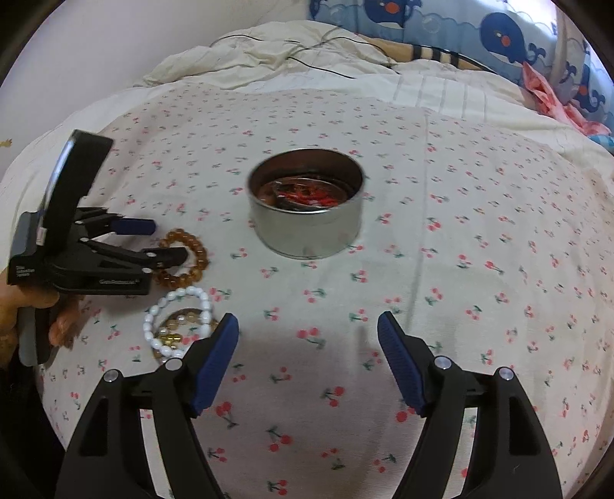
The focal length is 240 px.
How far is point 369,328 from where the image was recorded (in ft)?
0.477

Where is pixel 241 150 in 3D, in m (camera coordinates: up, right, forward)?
(0.145, -0.089, 0.288)

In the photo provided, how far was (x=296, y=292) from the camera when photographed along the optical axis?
0.552ft

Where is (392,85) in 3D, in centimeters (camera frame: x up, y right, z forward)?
(40.7, 20.0, 42.1)

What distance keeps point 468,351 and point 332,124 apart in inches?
13.47

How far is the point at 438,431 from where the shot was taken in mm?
43

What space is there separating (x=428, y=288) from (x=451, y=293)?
0.018 metres

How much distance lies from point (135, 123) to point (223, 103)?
0.759ft

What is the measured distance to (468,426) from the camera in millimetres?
90

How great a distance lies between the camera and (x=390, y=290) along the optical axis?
15.8 cm

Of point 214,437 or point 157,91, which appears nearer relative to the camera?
point 214,437

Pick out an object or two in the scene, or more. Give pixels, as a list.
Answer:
- whale-print pillow (499, 34)
- bracelets (180, 318)
- tin (307, 207)
- rumpled striped cream duvet (307, 50)

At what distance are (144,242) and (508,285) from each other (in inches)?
13.97

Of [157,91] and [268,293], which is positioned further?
[157,91]

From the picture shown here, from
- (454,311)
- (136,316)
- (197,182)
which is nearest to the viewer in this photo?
(454,311)

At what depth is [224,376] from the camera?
13.5 centimetres

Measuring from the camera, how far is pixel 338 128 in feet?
1.031

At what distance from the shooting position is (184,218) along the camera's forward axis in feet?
0.743
